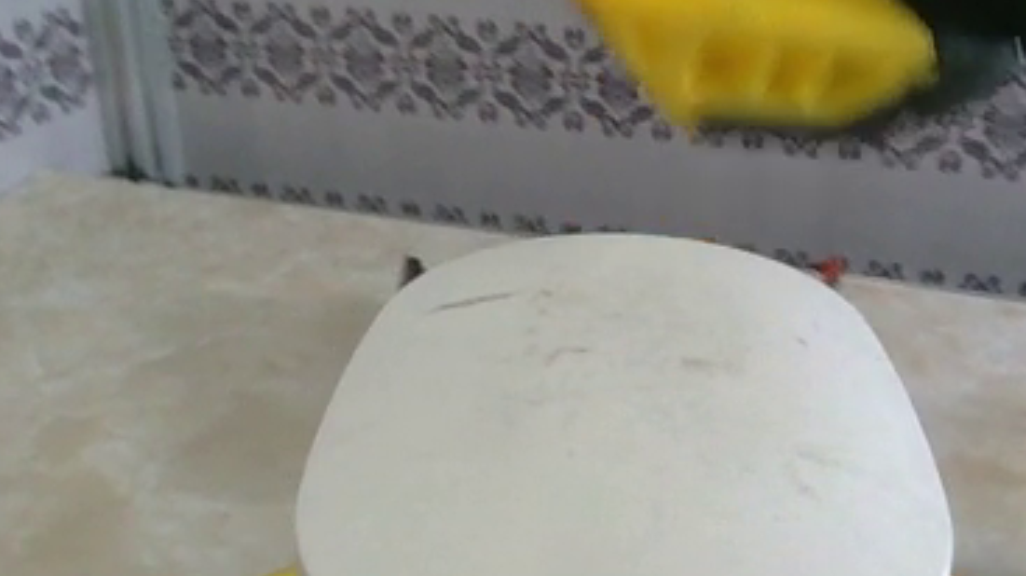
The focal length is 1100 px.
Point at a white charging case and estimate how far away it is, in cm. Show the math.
Pixel: (622, 515)
Opposite edges: (300, 560), (949, 560)
Size in pixels = 949 - 300 = 649 px
Physical size: about 3.5 cm
Distance = focal length * physical size / size in pixels = 1100 * 3.5 / 649 = 5.9 cm
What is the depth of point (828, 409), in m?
0.07
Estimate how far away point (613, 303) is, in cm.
8.0
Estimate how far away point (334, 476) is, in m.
0.07
